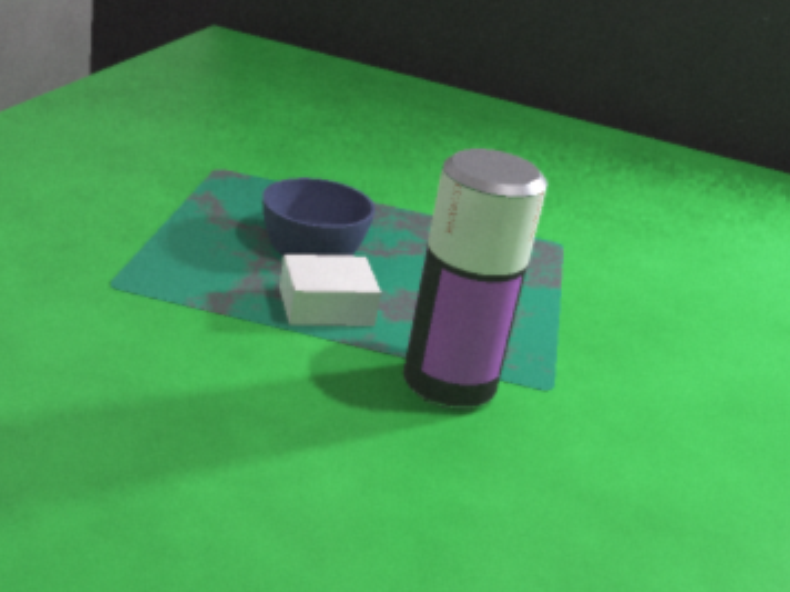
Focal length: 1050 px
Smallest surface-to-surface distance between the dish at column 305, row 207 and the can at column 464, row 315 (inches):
4.2 in
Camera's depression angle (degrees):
29 degrees
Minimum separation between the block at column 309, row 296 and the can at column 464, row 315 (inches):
1.6 in
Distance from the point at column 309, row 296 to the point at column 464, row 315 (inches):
4.4 in
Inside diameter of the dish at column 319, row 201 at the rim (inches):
2.8 in
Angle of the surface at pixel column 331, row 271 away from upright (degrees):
90 degrees
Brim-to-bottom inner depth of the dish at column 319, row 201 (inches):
1.1 in
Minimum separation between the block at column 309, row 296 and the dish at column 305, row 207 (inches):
0.9 in
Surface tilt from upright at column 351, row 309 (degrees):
0 degrees
